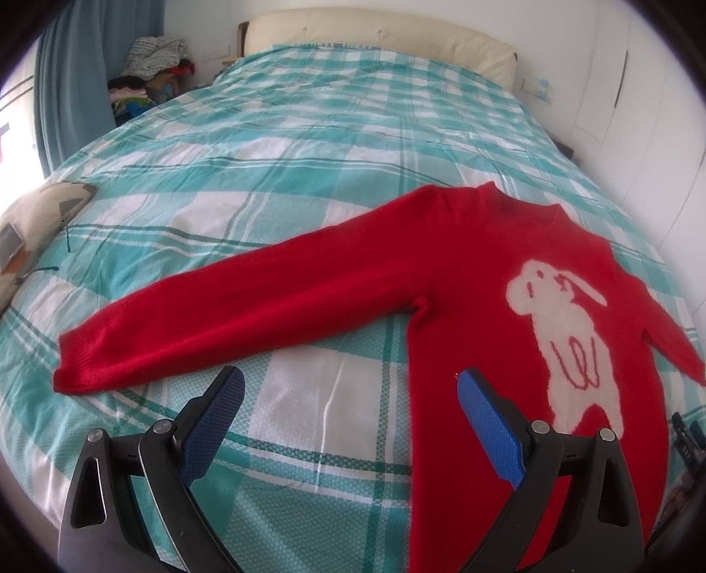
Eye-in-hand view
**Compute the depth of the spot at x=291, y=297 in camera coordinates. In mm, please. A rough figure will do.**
202 millimetres

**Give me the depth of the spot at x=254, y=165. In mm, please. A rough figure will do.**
334 millimetres

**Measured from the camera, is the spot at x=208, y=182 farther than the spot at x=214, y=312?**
Yes

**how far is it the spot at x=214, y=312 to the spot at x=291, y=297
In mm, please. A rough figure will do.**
61 millimetres

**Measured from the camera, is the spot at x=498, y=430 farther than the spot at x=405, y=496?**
No

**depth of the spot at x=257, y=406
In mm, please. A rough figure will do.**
147 millimetres

